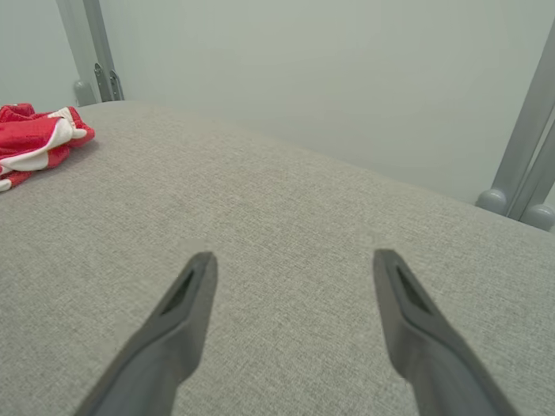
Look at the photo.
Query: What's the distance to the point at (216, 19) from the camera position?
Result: Maybe 30.5 inches.
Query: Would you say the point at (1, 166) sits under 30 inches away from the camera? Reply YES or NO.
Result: YES
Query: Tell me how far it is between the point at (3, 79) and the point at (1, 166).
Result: About 26.0 inches apart.
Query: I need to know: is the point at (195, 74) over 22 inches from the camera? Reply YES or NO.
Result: YES
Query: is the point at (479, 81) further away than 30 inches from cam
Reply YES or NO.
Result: NO
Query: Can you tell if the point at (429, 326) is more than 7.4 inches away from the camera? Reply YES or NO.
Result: NO
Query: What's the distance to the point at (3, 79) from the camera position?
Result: About 32.8 inches.
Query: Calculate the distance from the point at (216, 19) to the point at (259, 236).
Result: Approximately 25.1 inches.
